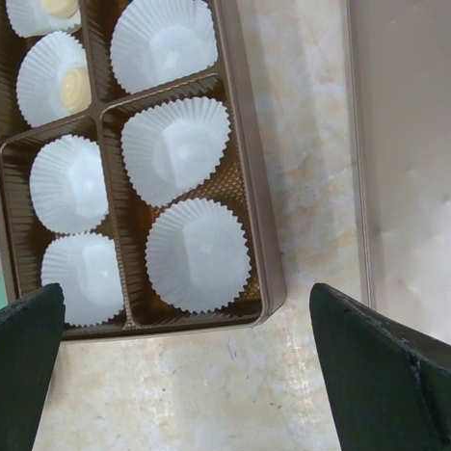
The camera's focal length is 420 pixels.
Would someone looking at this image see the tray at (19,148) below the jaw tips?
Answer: No.
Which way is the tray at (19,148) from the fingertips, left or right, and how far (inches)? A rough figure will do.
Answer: 5 inches to the left.
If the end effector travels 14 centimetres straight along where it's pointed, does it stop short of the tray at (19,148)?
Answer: Yes.
